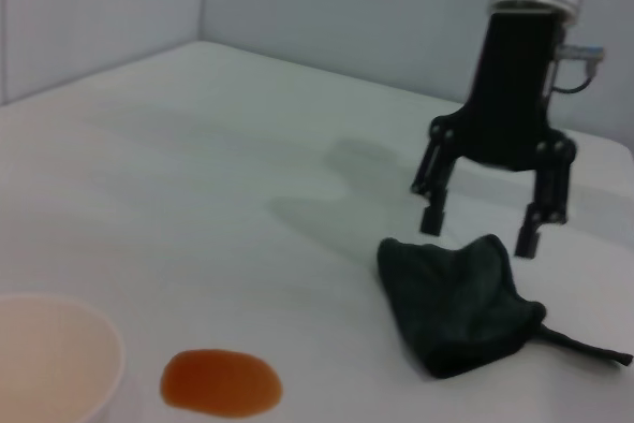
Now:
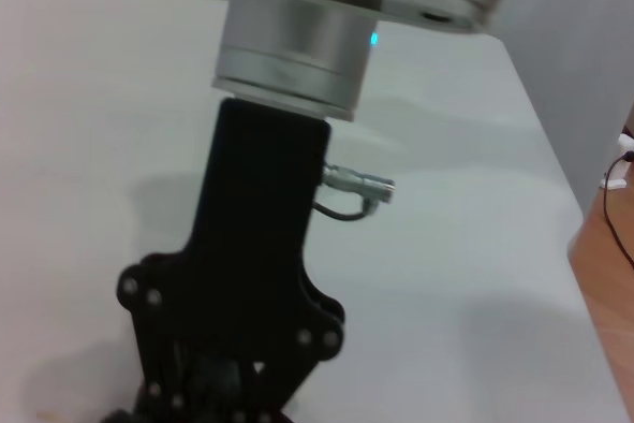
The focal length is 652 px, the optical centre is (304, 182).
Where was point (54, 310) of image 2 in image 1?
[192, 286]
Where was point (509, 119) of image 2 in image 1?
[625, 215]
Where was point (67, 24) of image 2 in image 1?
[230, 81]
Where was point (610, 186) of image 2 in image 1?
out of view
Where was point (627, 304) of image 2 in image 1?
out of view
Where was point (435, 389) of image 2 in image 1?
[513, 417]
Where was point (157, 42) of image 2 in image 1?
[302, 104]
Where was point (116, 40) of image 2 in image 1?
[268, 98]
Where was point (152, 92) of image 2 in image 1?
[293, 142]
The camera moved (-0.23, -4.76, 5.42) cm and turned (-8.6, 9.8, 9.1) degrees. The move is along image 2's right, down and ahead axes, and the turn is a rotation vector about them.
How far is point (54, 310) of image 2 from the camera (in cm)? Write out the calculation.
Match in image 1: (192, 286)
Lens distortion: small
With the camera's turn undone = (192, 286) rotated by (8.6, -9.8, -9.1) degrees = (86, 216)
Shift in y = 216 - 310 = -94 px
Pixels from centre = 216 - 182 = 34 px
Depth = (focal length * move down - pixels from centre * move ahead) / shift = (652 * (-4.76) - 34 * 5.42) / (-94) = (-3103.52 - 184.28) / (-94) = -3287.8 / (-94) = 35.0 cm
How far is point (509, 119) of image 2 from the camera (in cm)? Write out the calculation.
Match in image 1: (625, 215)
Lens distortion: small
With the camera's turn undone = (625, 215) rotated by (8.6, -9.8, -9.1) degrees = (492, 78)
Shift in y = 78 - 119 = -41 px
Pixels from centre = 78 - 182 = -104 px
Depth = (focal length * move down - pixels from centre * move ahead) / shift = (652 * (-4.76) - (-104) * 5.42) / (-41) = (-3103.52 - (-563.68)) / (-41) = -2539.84 / (-41) = 61.9 cm
